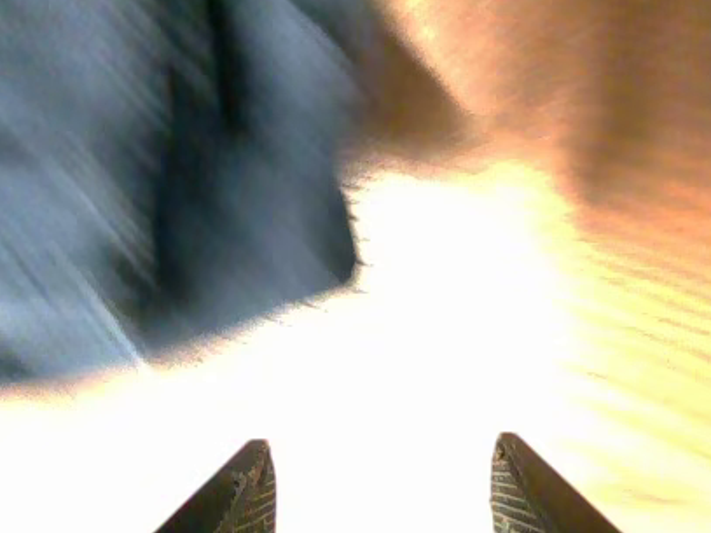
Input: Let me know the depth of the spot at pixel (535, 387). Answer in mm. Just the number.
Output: 143
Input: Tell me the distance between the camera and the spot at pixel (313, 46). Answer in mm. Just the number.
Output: 119
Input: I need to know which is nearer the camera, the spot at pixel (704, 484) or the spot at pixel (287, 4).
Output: spot at pixel (287, 4)
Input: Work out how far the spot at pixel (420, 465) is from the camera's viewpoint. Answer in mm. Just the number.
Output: 164
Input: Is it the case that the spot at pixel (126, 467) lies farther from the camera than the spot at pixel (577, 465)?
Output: Yep
